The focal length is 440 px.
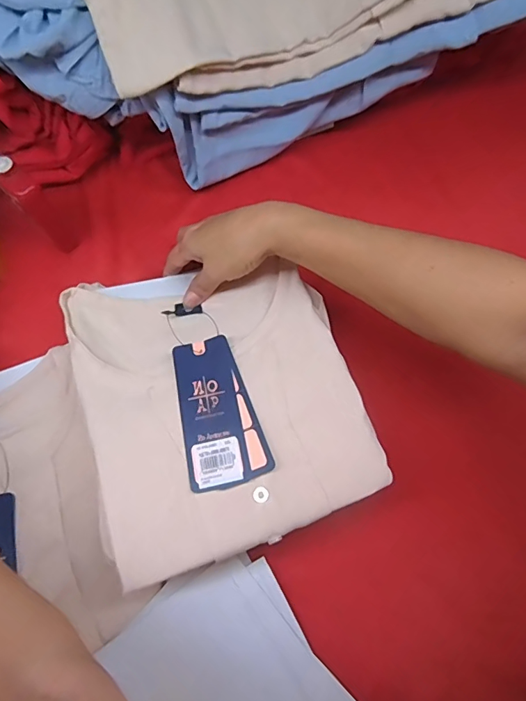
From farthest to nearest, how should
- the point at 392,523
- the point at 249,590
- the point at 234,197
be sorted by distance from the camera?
1. the point at 234,197
2. the point at 392,523
3. the point at 249,590

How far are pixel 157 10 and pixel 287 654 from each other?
0.527 m

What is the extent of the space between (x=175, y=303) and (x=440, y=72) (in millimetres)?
449

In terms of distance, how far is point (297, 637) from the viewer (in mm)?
356

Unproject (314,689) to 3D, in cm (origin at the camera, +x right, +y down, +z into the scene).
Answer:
(4.0, 26.3, 34.4)

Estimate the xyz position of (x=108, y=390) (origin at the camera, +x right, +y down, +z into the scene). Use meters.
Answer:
(-0.123, 0.032, 0.354)

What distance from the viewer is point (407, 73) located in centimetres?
46.3

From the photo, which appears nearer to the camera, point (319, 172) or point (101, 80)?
point (101, 80)

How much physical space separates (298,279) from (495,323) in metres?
0.163

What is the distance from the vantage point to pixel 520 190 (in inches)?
21.32

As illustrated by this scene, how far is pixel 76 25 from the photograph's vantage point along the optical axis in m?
0.371

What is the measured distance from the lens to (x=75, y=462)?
0.387 m

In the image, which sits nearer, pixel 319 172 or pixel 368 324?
pixel 368 324

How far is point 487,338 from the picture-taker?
313mm

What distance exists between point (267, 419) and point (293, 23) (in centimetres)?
36.3

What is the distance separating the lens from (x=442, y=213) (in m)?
0.531

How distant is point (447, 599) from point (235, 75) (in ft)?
1.649

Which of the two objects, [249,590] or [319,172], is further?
[319,172]

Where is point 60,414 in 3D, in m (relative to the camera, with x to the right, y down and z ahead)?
(-0.182, 0.058, 0.398)

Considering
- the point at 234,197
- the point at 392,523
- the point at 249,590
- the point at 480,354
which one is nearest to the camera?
the point at 480,354

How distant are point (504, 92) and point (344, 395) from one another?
18.27 inches

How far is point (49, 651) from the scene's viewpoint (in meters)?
0.223

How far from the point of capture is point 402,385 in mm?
428
